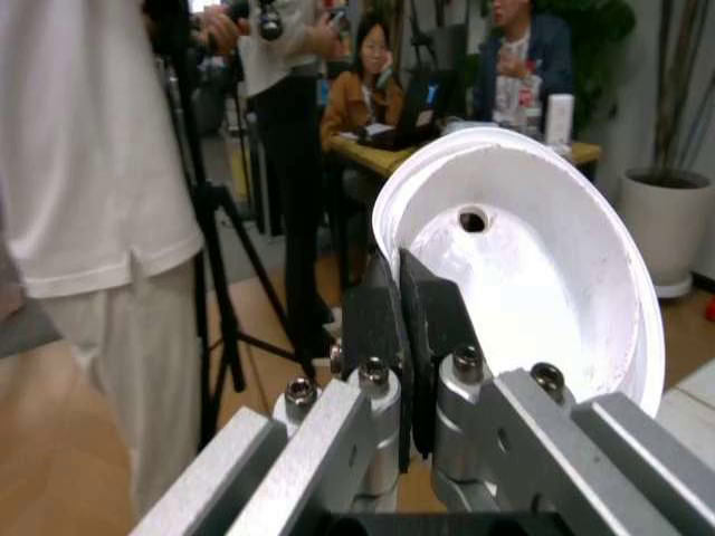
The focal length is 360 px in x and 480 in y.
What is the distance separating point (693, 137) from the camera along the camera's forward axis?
1.823 m

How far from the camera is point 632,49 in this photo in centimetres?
212.0

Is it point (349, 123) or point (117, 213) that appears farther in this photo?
point (349, 123)

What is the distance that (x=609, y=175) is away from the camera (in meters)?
2.376

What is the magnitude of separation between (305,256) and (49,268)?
1033 millimetres

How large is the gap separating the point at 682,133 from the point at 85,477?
3011mm

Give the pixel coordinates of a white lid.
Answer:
(524, 256)

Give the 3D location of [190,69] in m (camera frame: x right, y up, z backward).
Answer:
(-0.334, 0.310, -0.736)

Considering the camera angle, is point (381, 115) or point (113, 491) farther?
point (381, 115)

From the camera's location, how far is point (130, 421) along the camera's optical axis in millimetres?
707

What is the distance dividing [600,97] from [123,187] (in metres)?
2.706

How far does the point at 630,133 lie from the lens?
2215mm

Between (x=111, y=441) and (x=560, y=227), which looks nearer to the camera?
(x=560, y=227)

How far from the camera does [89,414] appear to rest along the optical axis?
5.339 feet

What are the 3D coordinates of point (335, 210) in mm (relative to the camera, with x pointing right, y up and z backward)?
(-103, 261, -2060)

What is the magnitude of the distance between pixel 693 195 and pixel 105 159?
90.67 inches

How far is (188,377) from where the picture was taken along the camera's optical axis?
2.433 feet

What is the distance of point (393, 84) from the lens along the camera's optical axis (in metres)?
1.941
